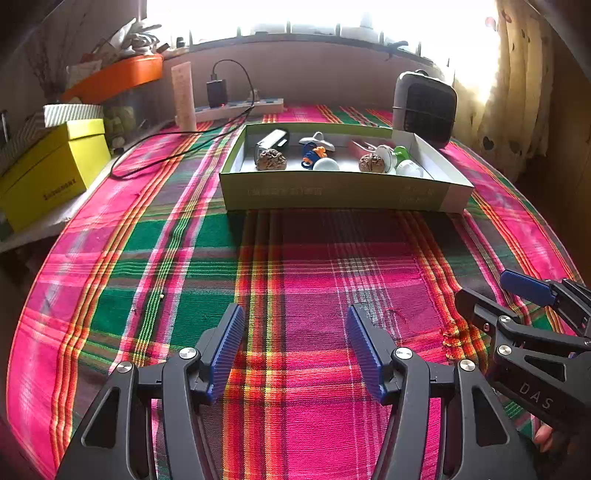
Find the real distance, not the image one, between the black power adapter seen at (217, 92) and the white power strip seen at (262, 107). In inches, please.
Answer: about 4.7 inches
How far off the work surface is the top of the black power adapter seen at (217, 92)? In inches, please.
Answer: about 3.4 inches
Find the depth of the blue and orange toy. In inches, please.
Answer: about 9.0 inches
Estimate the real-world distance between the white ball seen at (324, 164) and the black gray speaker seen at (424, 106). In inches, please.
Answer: about 10.1 inches
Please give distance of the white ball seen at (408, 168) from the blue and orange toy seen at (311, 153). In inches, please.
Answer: about 4.1 inches
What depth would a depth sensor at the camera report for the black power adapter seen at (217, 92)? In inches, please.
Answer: about 15.8 inches
